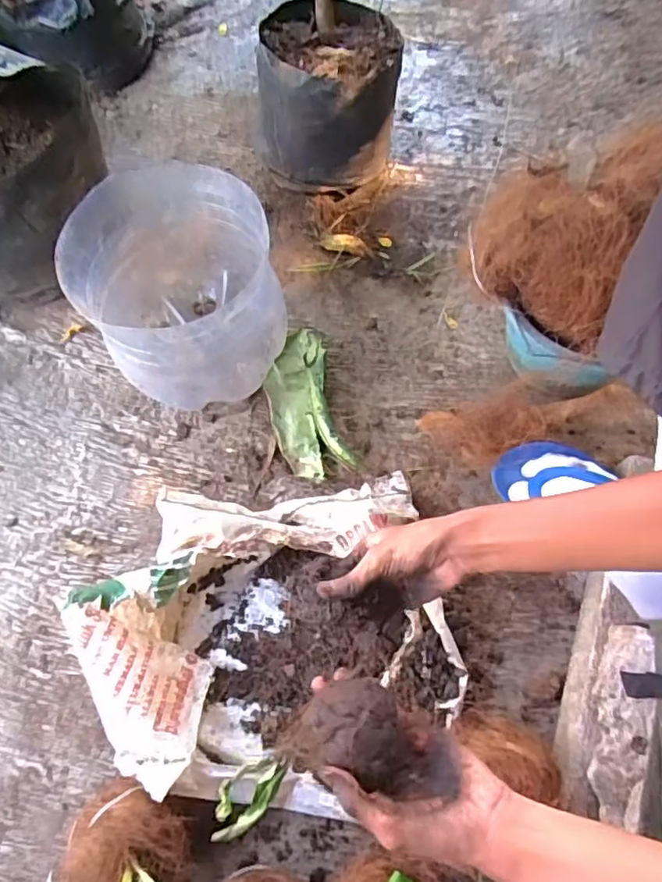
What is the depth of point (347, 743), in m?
0.416
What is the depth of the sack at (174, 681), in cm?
69.1
